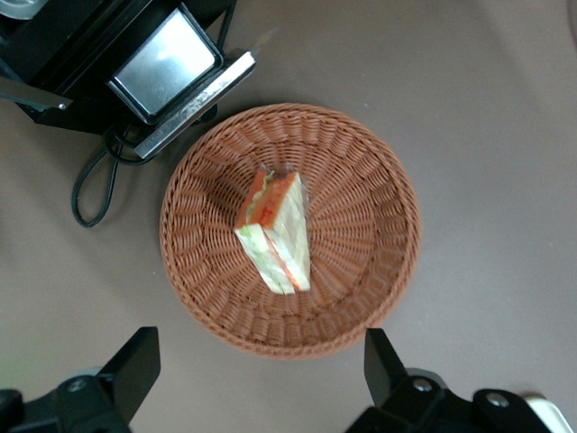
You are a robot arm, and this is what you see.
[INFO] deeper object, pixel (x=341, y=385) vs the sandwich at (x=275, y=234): Pixel (x=341, y=385).
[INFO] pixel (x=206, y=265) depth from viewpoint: 43.7 cm.
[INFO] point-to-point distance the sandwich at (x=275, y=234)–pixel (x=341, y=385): 28.1 cm.
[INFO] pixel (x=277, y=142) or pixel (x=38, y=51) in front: Pixel (x=38, y=51).
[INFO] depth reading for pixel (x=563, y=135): 42.9 cm.
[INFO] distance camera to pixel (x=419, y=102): 42.4 cm.
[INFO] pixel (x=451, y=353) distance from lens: 47.2 cm.
